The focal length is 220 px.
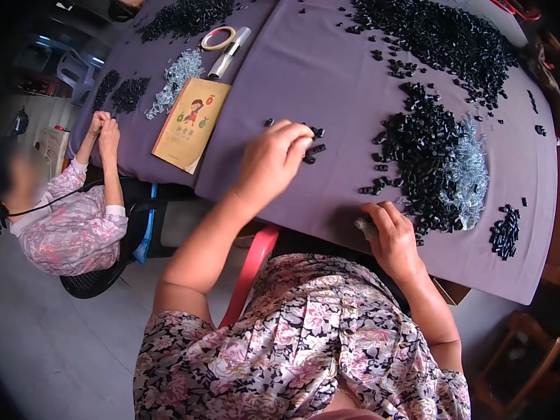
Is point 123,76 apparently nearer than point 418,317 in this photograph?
No

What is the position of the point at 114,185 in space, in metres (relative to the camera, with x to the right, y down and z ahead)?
(-0.464, -0.075, 0.466)

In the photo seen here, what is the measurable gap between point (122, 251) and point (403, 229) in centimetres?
71.5

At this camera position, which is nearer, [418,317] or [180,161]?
[418,317]

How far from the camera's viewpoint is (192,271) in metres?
0.284

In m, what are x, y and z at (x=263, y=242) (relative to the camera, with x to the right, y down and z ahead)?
(-0.032, 0.064, 0.422)

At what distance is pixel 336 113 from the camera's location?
1.109ft

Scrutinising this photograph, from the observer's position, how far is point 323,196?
0.344 metres

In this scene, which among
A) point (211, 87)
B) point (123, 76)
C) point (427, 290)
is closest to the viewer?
point (427, 290)

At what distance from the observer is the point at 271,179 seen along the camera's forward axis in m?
0.260

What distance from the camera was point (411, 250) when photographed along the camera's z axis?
0.266m

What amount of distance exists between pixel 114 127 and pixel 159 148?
232 millimetres

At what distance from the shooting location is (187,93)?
42.3 centimetres

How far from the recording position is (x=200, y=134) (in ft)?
1.368

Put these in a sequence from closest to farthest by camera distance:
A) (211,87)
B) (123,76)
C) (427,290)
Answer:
(427,290), (211,87), (123,76)

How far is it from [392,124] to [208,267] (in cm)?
37.9

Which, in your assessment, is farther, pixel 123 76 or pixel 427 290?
pixel 123 76

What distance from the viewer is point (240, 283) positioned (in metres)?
0.414

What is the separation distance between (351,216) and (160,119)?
500mm

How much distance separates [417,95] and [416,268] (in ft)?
1.017

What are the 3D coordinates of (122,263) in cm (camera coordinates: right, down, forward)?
(-49.5, 15.9, 52.3)

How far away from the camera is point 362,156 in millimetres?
328

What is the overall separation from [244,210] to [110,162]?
1.644 ft
